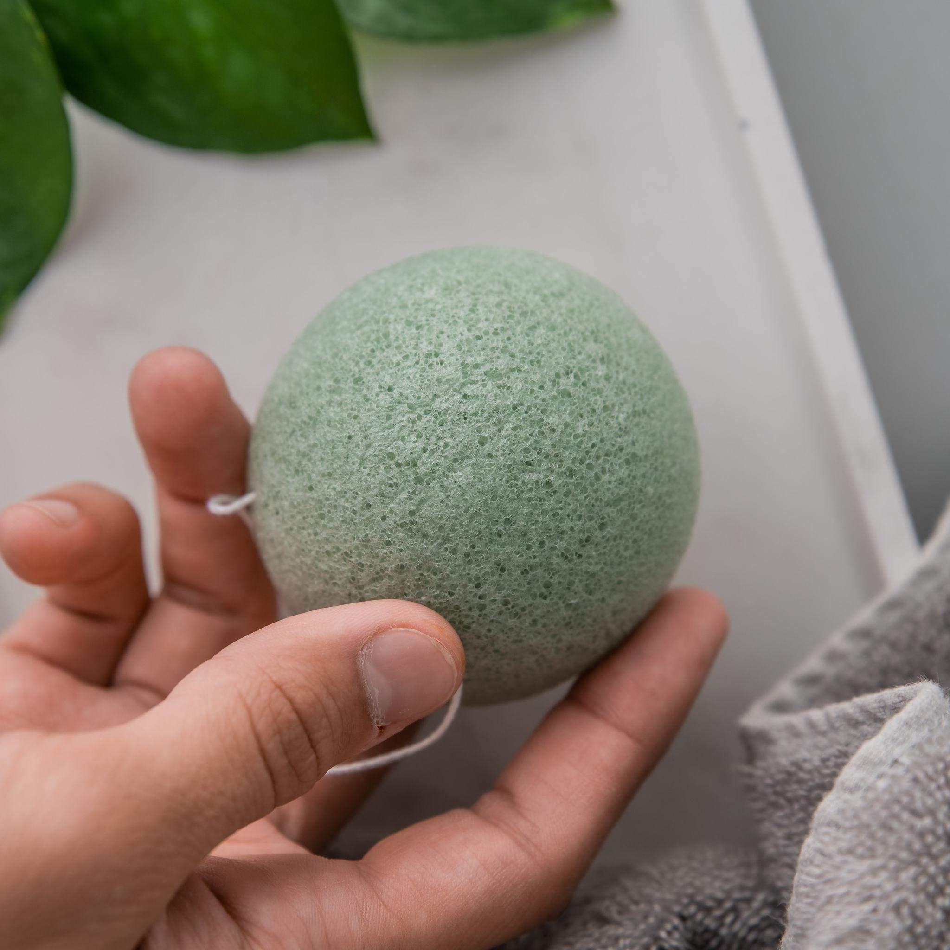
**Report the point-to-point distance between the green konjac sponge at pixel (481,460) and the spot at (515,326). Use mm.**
24 mm

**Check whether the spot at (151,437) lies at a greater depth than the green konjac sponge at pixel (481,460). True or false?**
true

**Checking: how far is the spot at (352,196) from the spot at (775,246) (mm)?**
98 mm

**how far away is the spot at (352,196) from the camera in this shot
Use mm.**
290 mm

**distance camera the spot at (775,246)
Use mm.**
278 mm

